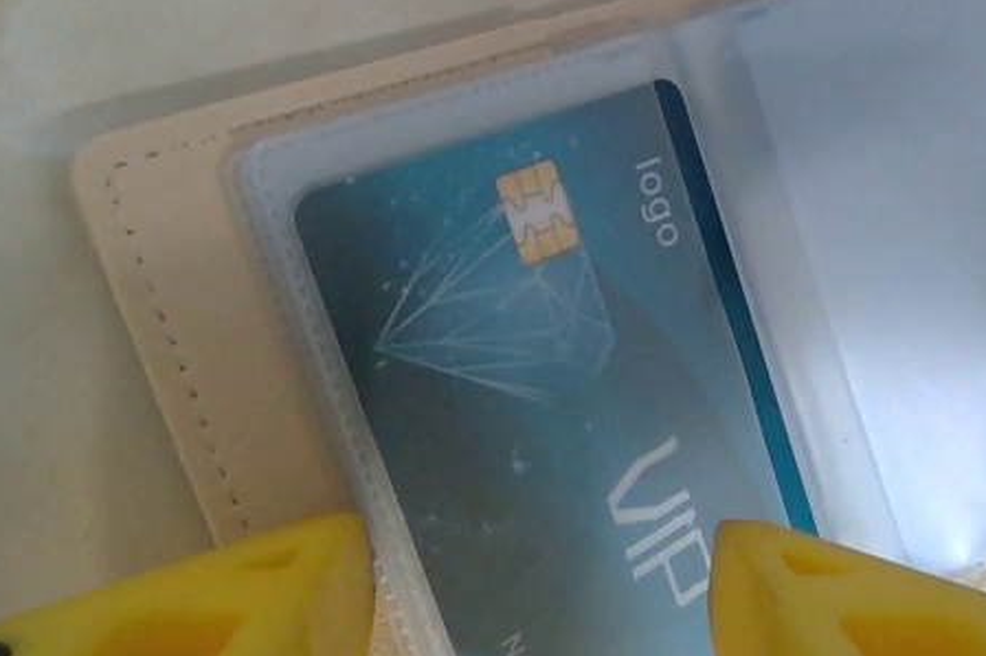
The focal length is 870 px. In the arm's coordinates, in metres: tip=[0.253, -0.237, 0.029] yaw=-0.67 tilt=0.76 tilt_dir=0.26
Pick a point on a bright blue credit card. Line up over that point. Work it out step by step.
Bright blue credit card: pixel (532, 292)
Where the gripper would land: (513, 549)
Offset right in the image ≈ 0.002 m
Offset up in the image ≈ 0.030 m
Image right, in the arm's axes = (cos(yaw), sin(yaw)) = (cos(-0.67), sin(-0.67)) = (0.784, -0.621)
Image up, in the arm's axes = (-sin(yaw), cos(yaw)) = (0.621, 0.784)
Move = offset right · image right + offset up · image up = 0.002 · (0.784, -0.621) + 0.030 · (0.621, 0.784) = (0.020, 0.022) m
Goal = tip + move = (0.253, -0.237) + (0.020, 0.022) = (0.273, -0.215) m
Length of the move = √(0.020² + 0.022²) = 0.030 m
Already lined up (within 0.02 m)? 0.030 ≥ 0.02, so no
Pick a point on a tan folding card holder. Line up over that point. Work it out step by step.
Tan folding card holder: pixel (170, 240)
Where the gripper would land: (513, 549)
Offset right in the image ≈ -0.037 m
Offset up in the image ≈ 0.034 m
Image right, in the arm's axes = (cos(yaw), sin(yaw)) = (cos(-0.67), sin(-0.67)) = (0.784, -0.621)
Image up, in the arm's axes = (-sin(yaw), cos(yaw)) = (0.621, 0.784)
Move = offset right · image right + offset up · image up = -0.037 · (0.784, -0.621) + 0.034 · (0.621, 0.784) = (-0.008, 0.050) m
Goal = tip + move = (0.253, -0.237) + (-0.008, 0.050) = (0.245, -0.187) m
Length of the move = √((-0.008)² + 0.050²) = 0.051 m
Already lined up (within 0.02 m)? 0.051 ≥ 0.02, so no
